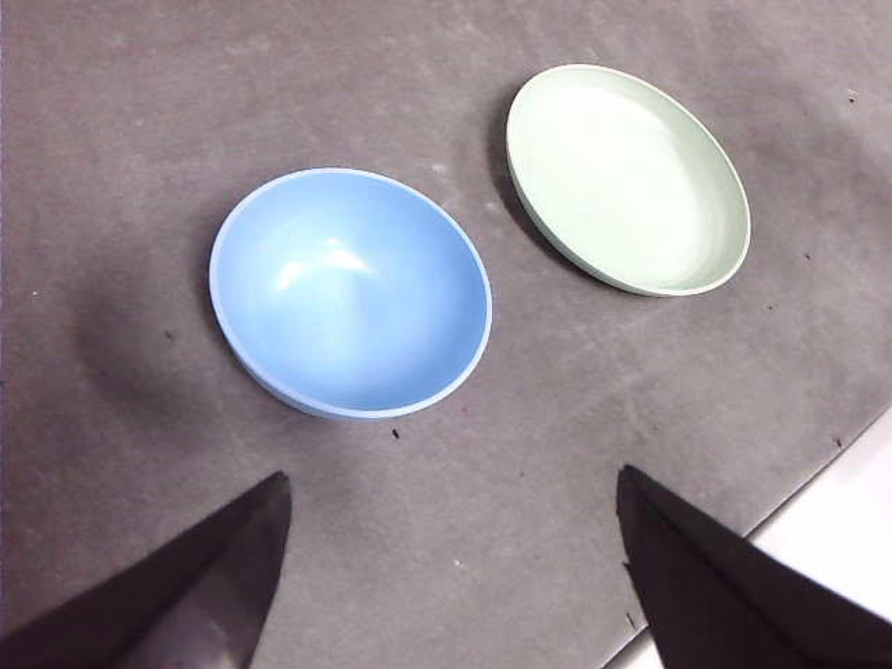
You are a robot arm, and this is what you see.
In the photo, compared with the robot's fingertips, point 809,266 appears higher.
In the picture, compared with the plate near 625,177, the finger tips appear lower.
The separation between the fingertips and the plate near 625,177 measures 41.3 cm.
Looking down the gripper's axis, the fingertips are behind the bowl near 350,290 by 23.7 cm.
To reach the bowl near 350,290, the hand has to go left.
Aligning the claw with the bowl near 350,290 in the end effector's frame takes 6.1 cm to the left and 3.0 cm down.
